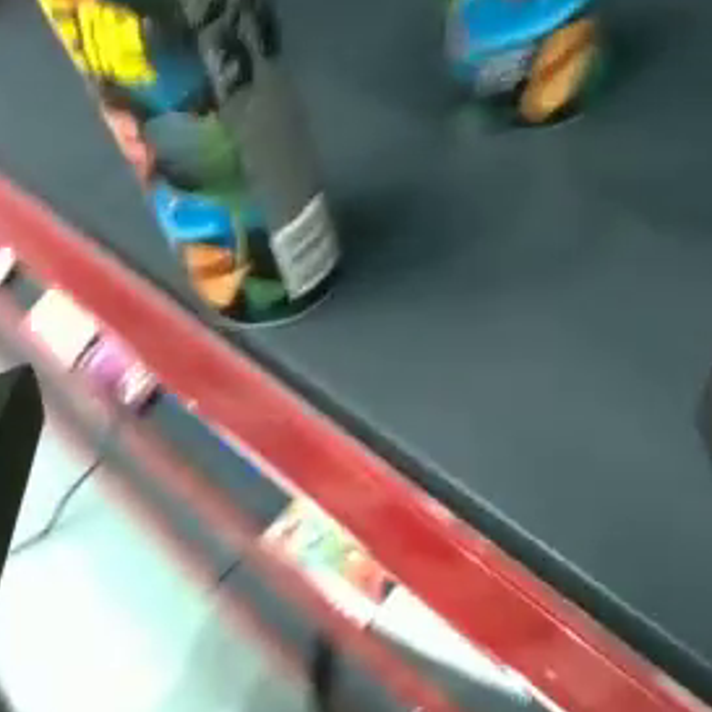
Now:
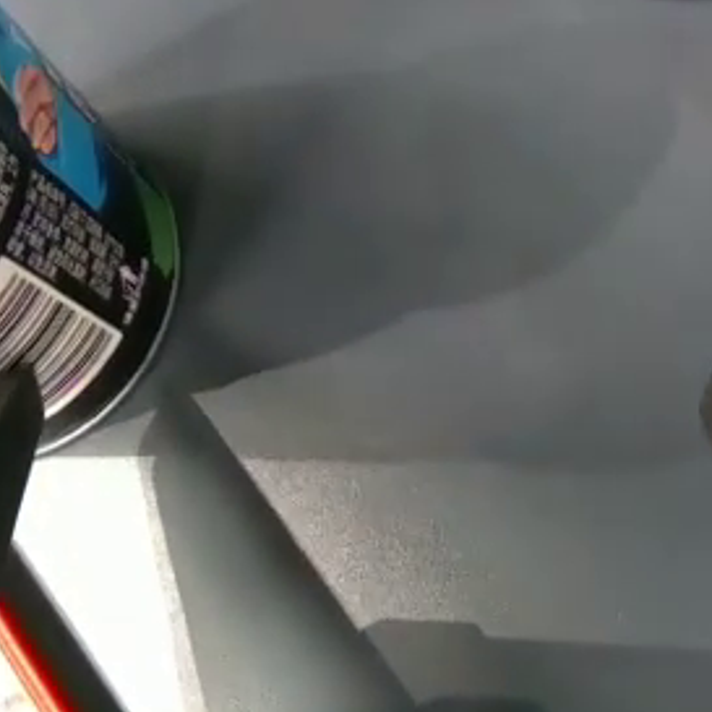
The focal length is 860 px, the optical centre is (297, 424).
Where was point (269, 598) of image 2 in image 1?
[408, 341]
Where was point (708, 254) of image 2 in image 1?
[562, 209]
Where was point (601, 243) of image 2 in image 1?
[522, 212]
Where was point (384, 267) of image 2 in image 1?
[438, 231]
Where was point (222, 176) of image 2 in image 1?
[365, 213]
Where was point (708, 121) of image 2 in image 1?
[555, 172]
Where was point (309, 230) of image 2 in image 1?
[405, 225]
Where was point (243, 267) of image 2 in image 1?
[379, 240]
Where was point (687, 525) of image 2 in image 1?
[569, 287]
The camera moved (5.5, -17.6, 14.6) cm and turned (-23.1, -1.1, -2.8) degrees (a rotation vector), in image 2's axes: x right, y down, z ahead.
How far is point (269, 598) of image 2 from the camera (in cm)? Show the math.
Match in image 1: (408, 341)
Lens distortion: small
Corrected for the turn = (408, 341) rotated by (23.1, 1.1, 2.8) degrees = (455, -39)
Parallax in y = -39 - 598 = -637 px
Pixels from centre = -39 - 424 = -463 px
Depth = (focal length * move down - pixels from centre * move ahead) / parallax = (860 * (-17.6) - (-463) * 14.6) / (-637) = (-15136 - (-6759.8)) / (-637) = -8376.2 / (-637) = 13.1 cm
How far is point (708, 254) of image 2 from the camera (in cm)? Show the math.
Match in image 1: (562, 209)
Lens distortion: small
Corrected for the turn = (562, 209) rotated by (23.1, 1.1, 2.8) degrees = (662, -212)
Parallax in y = -212 - 254 = -466 px
Pixels from centre = -212 - 424 = -636 px
Depth = (focal length * move down - pixels from centre * move ahead) / parallax = (860 * (-17.6) - (-636) * 14.6) / (-466) = (-15136 - (-9285.6)) / (-466) = -5850.4 / (-466) = 12.6 cm
